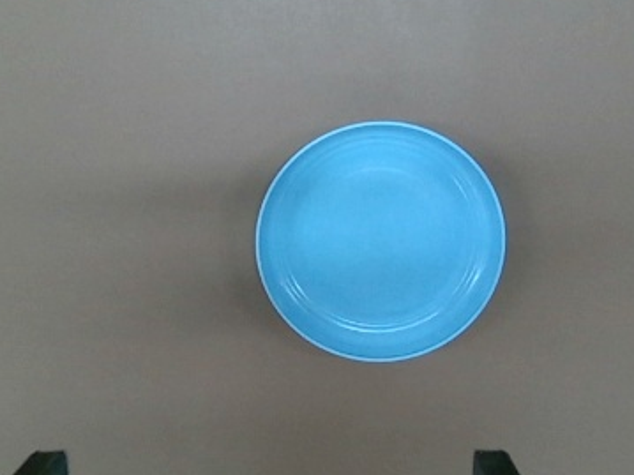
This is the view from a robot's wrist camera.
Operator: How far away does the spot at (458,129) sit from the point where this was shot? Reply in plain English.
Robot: The spot at (458,129) lies at roughly 54.2cm from the camera.
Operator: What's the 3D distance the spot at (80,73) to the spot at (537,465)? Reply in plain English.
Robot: The spot at (80,73) and the spot at (537,465) are 51.3cm apart.
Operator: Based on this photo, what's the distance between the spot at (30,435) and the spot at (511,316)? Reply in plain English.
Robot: The direct distance between the spot at (30,435) and the spot at (511,316) works out to 43.6cm.
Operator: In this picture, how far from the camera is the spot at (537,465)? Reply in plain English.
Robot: The estimated depth of the spot at (537,465) from the camera is 61.3cm.
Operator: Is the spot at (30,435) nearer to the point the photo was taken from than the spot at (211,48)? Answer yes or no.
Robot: No
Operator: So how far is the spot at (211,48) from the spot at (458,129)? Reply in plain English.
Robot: The straight-line distance between the spot at (211,48) and the spot at (458,129) is 20.6cm.
